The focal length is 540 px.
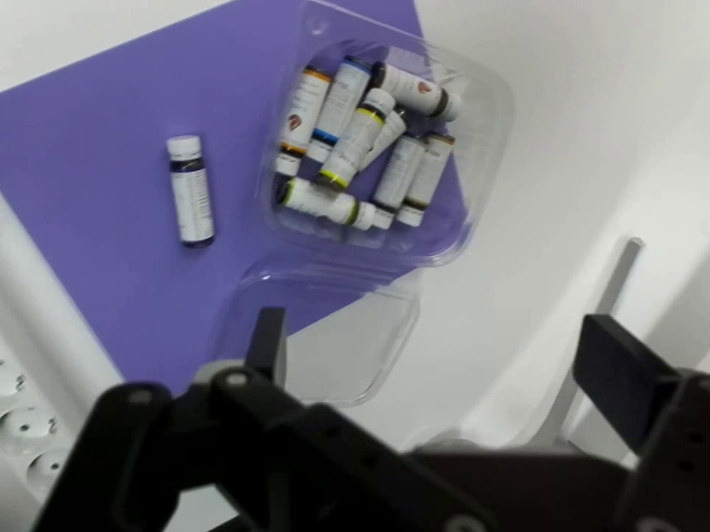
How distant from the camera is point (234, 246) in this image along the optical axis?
0.42 meters

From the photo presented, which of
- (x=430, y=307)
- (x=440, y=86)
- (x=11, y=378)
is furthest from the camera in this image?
(x=430, y=307)

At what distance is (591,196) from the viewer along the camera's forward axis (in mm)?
566

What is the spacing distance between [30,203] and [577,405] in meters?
0.59

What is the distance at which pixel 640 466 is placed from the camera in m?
0.09

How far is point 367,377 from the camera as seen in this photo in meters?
0.52

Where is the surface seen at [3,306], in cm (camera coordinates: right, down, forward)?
(-24.5, 2.8, 36.9)

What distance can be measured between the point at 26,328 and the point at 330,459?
38.1 centimetres

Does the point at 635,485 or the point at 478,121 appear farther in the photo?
the point at 478,121

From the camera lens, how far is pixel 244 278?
437 mm

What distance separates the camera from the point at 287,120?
1.289ft

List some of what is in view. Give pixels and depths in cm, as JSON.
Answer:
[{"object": "loose bottle", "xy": [194, 196], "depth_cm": 37.8}]

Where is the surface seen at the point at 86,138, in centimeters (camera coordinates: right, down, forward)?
(-18.1, -8.6, 35.9)

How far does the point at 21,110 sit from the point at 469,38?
0.34 metres

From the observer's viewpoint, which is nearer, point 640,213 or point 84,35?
point 84,35

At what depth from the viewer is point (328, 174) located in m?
0.39

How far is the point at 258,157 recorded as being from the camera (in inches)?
16.13

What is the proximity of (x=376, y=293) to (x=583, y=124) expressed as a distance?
258mm
